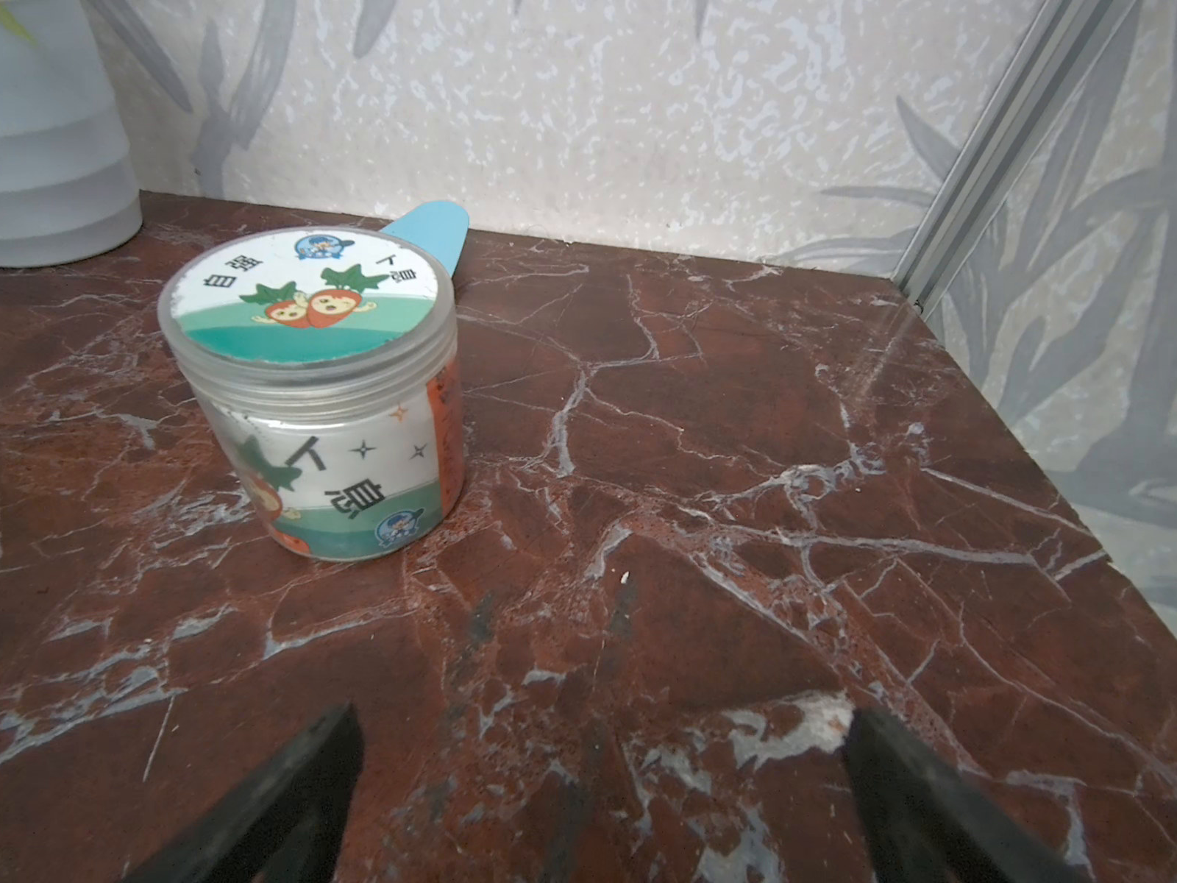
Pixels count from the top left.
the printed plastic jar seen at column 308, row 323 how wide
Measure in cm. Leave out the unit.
8.1
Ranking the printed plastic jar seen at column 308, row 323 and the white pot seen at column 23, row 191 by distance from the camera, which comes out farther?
white pot
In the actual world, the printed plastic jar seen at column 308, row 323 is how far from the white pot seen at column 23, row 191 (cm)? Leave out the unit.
25.8
